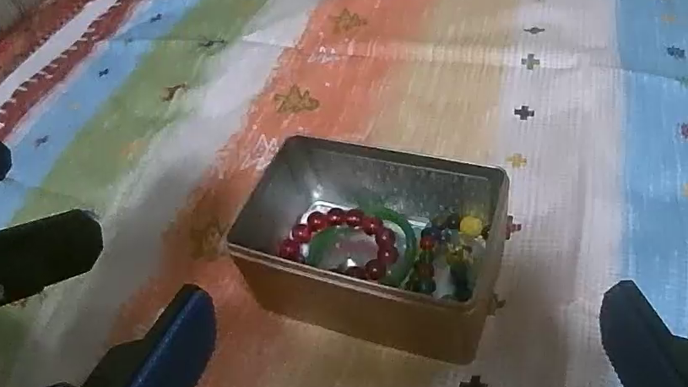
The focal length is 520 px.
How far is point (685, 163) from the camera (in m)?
0.363
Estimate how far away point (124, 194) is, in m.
0.379
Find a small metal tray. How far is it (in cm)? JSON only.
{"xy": [312, 171], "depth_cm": 34.1}
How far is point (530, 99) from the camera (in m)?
0.423
